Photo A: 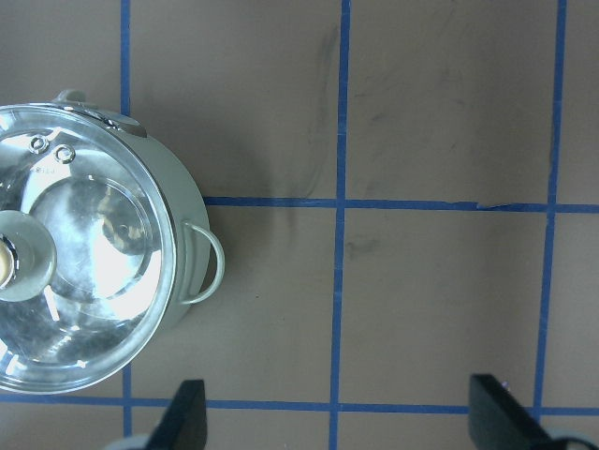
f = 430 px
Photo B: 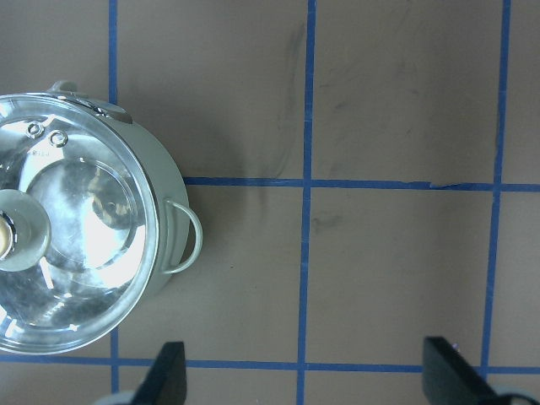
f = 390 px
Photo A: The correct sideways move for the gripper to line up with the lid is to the left.
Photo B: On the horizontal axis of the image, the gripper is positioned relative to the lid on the right.
